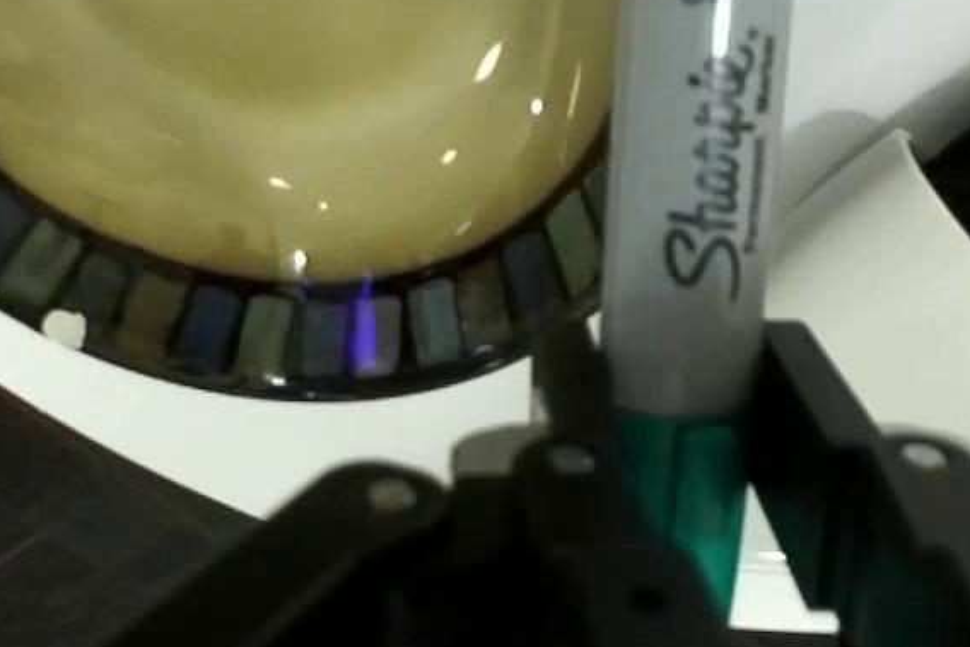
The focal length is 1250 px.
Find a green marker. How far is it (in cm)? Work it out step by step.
Position in the image: (702, 40)
Opposite edges: (611, 127), (778, 139)
Apparent size = √((778 - 611)² + (139 - 127)²) = 167 px
Actual size ≈ 2.0 cm
Depth = focal length × actual size / apparent size = 1250 × 2.0 / 167 = 15.0 cm
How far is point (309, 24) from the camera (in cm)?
28.5
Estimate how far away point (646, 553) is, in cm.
10.4
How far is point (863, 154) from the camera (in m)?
0.286
